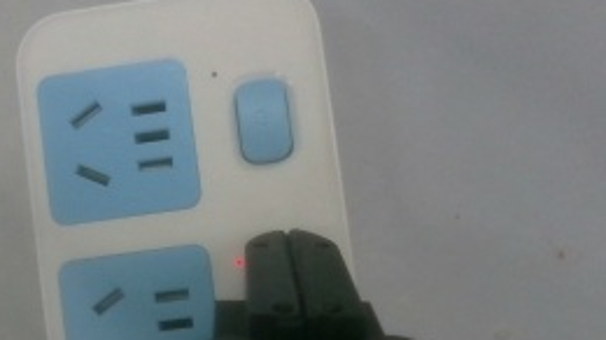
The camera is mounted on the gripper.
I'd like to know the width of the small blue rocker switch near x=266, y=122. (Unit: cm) 1.2cm
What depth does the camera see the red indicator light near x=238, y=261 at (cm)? 11.0cm
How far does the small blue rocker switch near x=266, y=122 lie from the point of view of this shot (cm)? 11.0cm
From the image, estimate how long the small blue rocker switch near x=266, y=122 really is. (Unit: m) 0.018m
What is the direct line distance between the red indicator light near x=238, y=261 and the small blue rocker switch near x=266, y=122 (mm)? 31mm
